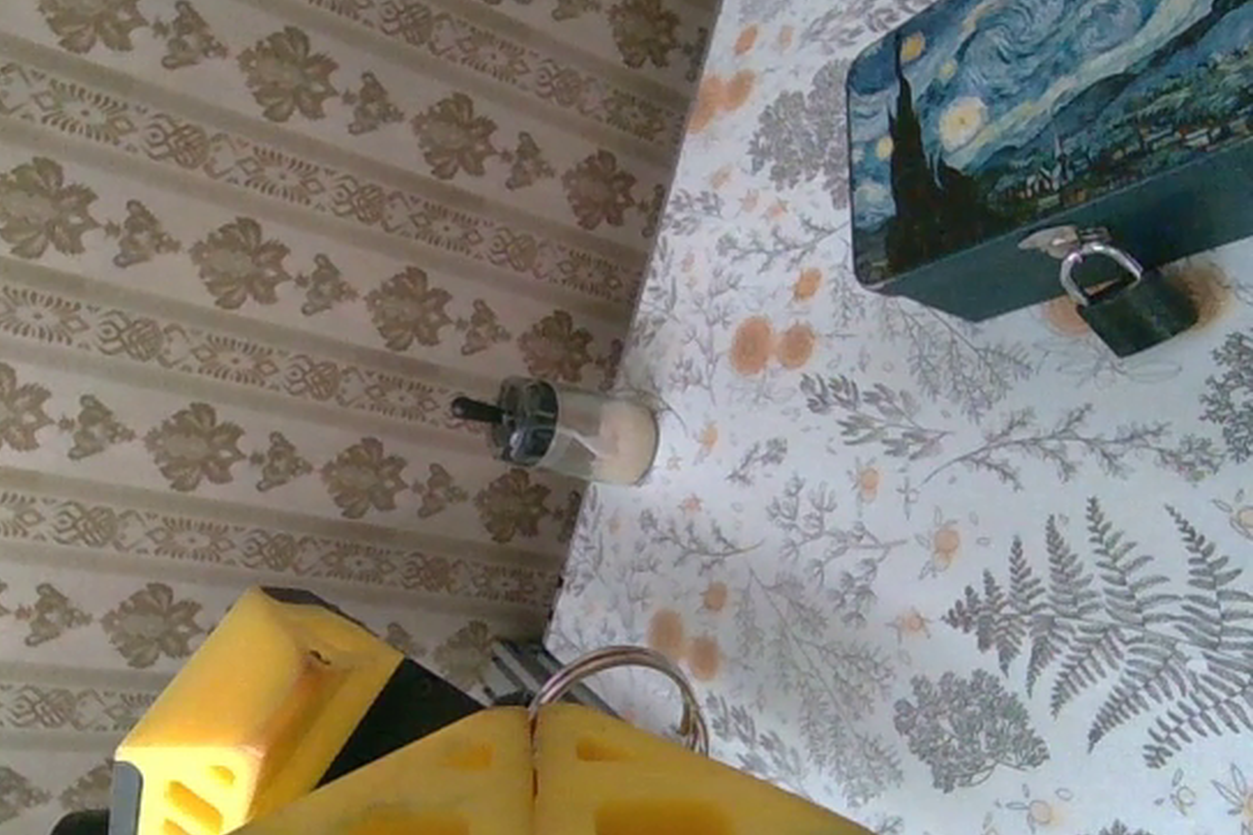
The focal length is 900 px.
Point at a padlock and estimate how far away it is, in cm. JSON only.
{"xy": [1138, 312], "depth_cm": 35.6}
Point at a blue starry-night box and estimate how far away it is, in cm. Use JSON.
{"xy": [1071, 88], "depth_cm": 34.2}
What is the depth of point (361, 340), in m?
0.715
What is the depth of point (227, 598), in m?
0.706
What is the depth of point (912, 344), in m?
0.477
